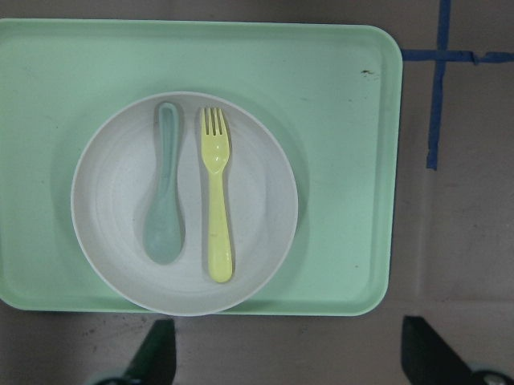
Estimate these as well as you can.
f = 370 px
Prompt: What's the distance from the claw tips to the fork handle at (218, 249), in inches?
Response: approx. 5.8 in

